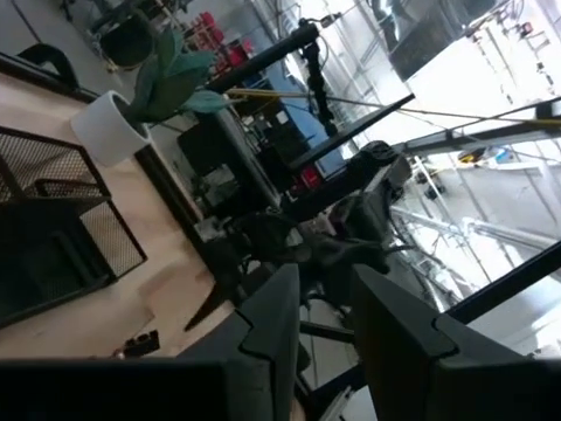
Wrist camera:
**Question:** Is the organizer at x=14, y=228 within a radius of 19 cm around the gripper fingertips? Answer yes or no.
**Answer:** no

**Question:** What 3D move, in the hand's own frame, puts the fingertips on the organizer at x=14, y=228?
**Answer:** left: 21.9 cm, down: 5.1 cm, forward: 16.3 cm

